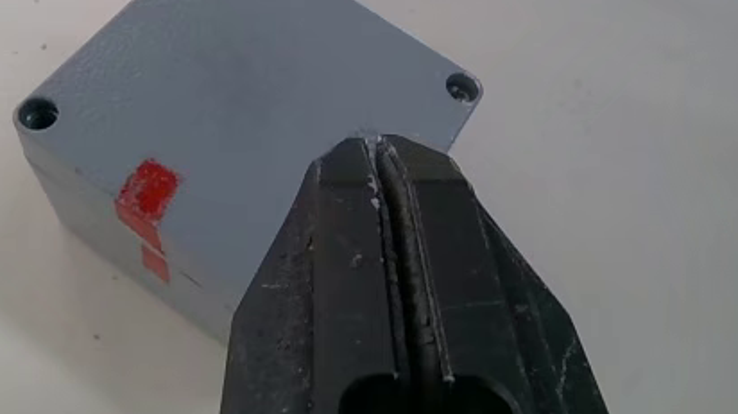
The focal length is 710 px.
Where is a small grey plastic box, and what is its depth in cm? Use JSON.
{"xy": [171, 138], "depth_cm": 14.4}
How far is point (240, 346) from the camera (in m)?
0.064
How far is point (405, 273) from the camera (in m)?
0.068
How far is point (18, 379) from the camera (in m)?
0.168
